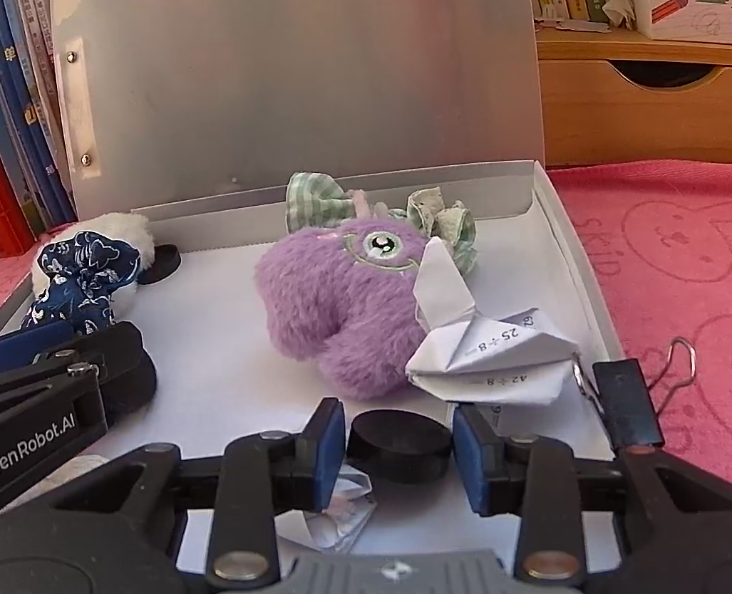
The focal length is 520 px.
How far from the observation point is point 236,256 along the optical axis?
0.999ft

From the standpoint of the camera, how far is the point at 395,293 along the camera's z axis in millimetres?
191

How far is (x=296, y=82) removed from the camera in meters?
0.29

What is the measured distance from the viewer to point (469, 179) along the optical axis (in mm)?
274

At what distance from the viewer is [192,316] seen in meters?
0.26

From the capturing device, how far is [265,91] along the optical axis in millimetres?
299

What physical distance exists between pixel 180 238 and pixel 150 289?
4.1cm

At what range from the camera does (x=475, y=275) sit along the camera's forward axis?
0.803 ft

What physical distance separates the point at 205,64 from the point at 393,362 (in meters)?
0.23

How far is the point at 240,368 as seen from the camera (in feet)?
0.74

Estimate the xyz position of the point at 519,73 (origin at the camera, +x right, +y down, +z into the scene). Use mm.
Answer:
(82, -121, 260)

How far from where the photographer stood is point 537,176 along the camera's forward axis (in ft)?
0.84

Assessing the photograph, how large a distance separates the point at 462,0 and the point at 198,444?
10.02 inches

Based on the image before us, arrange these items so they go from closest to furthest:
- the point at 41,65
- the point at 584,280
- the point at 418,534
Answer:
1. the point at 418,534
2. the point at 584,280
3. the point at 41,65

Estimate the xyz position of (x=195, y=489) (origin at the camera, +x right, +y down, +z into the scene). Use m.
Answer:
(-0.030, 0.034, 0.086)

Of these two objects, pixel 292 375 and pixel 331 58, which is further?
pixel 331 58

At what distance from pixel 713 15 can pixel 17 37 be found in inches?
18.85

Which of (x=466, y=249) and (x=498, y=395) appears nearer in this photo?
(x=498, y=395)

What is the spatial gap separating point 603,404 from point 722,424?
68 millimetres

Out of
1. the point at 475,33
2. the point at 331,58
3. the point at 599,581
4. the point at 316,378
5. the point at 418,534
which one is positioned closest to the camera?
the point at 599,581

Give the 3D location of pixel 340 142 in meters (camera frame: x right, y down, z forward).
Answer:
(-0.016, -0.090, 0.303)

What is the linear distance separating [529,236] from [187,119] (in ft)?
0.72

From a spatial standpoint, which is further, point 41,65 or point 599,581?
point 41,65
